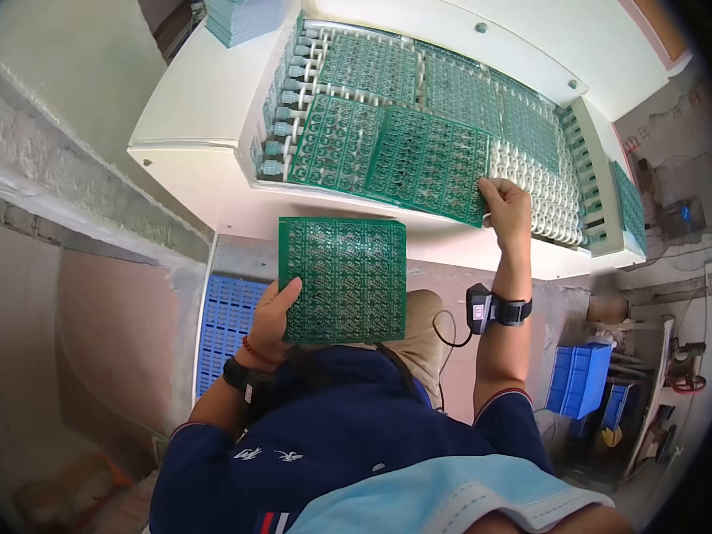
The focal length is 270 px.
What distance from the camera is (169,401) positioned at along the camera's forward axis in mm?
994

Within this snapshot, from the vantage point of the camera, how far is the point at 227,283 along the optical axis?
1.145m

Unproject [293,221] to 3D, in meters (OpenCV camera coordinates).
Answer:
(-0.081, -0.059, 0.344)

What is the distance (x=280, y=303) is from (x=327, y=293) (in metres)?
0.062

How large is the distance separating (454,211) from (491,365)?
0.230 m

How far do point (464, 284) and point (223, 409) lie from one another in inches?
50.67

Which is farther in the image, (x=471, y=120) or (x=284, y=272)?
(x=471, y=120)

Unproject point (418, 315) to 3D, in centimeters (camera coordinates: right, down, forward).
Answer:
(16.2, 12.4, 69.1)

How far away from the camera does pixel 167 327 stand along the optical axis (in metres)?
1.047

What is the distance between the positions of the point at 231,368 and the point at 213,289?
93.0 centimetres

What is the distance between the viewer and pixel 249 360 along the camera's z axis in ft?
1.091

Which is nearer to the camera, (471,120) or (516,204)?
(516,204)

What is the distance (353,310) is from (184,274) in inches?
43.24

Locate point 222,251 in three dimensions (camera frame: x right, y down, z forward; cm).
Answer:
(-62.6, -7.2, 117.4)

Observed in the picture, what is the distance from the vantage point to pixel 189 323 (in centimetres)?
110.5

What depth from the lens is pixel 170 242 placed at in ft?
2.455

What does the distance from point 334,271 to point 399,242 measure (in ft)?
0.335

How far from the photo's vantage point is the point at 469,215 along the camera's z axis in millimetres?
345

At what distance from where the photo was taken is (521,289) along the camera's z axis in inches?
12.47

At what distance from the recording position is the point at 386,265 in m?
0.374
